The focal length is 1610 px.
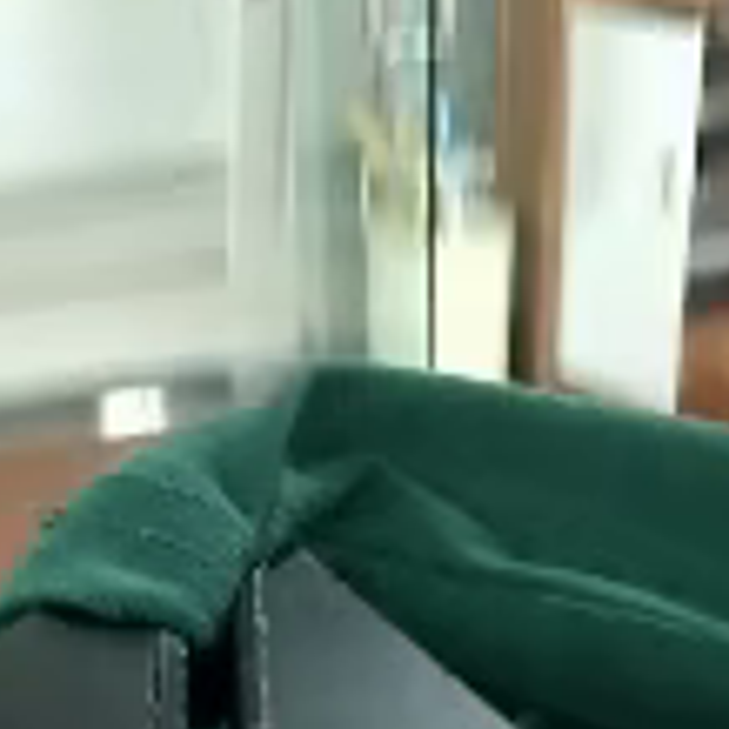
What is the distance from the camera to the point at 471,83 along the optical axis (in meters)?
2.151

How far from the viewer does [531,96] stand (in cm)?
207.8

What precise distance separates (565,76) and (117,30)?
0.580m

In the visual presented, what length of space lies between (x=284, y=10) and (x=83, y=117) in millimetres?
302

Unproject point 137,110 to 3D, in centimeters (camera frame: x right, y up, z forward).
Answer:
(-30.3, 34.0, 212.7)

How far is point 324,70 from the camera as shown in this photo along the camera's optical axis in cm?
216.5

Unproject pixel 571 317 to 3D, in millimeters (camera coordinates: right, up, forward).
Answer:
(269, 62, 2129)

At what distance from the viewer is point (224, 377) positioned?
2.302m

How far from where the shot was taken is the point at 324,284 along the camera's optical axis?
228.3cm

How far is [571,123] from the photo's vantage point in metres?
2.031

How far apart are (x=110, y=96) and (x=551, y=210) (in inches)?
23.56

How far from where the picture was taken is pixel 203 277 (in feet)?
7.350

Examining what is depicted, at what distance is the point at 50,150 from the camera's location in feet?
6.930

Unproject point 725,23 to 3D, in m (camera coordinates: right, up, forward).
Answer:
(0.458, 0.435, 2.082)

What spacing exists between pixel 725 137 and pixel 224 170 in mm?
666

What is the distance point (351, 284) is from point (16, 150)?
0.509 m

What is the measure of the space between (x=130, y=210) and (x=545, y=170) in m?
0.559

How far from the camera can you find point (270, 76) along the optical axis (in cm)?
215.6
